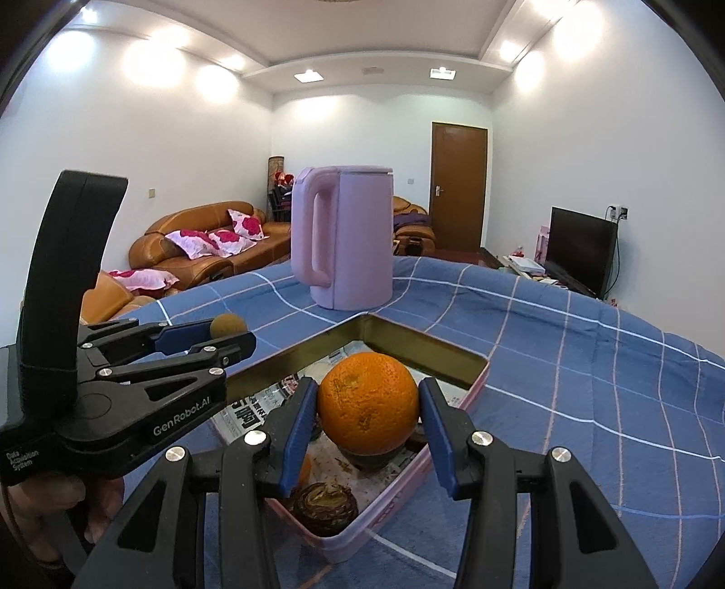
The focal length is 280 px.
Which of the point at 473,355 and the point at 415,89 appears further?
the point at 415,89

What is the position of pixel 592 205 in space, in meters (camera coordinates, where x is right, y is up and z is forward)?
(1.553, 0.724, 1.321)

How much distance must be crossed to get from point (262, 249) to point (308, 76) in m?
2.99

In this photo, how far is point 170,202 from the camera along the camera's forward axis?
2.19m

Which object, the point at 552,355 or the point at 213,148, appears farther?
the point at 213,148

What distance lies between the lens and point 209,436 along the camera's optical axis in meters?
0.19

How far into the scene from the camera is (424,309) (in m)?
0.42

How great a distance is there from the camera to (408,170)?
380.2cm

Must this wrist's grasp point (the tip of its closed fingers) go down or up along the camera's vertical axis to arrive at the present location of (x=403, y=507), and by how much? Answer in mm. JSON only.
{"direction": "down", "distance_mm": 91}

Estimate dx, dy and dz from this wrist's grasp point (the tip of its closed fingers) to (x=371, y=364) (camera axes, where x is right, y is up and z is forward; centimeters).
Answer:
(0.1, 1.5, -1.5)

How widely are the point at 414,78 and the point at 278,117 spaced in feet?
7.49

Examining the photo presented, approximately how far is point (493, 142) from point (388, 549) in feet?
15.34

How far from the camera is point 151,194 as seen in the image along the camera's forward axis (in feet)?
6.27

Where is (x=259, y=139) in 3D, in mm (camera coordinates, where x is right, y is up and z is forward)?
(-1646, 2681, 3509)

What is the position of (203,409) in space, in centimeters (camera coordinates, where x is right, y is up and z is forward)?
(-6.7, -4.0, 9.6)

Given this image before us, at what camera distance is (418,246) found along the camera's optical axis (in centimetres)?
319.4

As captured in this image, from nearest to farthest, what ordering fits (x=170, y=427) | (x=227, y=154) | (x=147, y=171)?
(x=170, y=427) < (x=147, y=171) < (x=227, y=154)

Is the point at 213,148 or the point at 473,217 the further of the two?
the point at 473,217

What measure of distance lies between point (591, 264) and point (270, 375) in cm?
176.2

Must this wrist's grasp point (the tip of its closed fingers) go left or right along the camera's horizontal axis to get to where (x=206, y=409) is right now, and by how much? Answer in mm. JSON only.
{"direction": "left", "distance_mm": 68}

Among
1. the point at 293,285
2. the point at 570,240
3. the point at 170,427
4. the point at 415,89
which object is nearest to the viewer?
the point at 170,427

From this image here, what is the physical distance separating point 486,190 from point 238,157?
3702 millimetres

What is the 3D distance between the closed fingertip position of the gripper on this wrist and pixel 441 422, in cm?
5.2

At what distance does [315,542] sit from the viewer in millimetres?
94

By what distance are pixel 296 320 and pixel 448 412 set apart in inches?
12.71

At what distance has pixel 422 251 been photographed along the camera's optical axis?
126.87 inches

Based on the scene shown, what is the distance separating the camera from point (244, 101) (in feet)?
9.53
